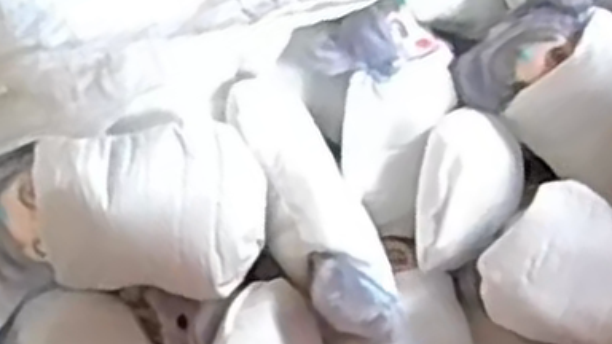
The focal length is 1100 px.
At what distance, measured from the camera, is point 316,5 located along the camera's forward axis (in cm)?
67.2

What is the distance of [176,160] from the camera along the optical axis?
0.67 meters

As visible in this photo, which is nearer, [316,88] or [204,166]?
[204,166]

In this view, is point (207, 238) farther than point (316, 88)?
No

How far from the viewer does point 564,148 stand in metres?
0.78

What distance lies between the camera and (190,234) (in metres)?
0.66

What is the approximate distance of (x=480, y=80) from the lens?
0.79 m

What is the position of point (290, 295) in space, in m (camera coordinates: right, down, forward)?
(-0.010, 0.080, 0.709)

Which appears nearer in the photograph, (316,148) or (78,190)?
(78,190)

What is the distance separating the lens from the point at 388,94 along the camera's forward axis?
76.3 centimetres

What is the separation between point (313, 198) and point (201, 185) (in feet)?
0.24

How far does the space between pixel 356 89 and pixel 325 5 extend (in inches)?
4.31

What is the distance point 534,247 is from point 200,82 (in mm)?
253

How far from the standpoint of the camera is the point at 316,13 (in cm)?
67.2

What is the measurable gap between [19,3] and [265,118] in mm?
176

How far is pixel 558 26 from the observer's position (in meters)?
0.76

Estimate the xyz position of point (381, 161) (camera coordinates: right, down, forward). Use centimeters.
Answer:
(5.3, -0.7, 76.9)

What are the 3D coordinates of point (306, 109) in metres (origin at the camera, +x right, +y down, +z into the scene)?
(0.001, -0.045, 0.788)

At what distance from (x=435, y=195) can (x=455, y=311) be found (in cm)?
9.4

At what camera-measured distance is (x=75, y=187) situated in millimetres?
663

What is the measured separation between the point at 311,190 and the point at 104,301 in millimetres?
158
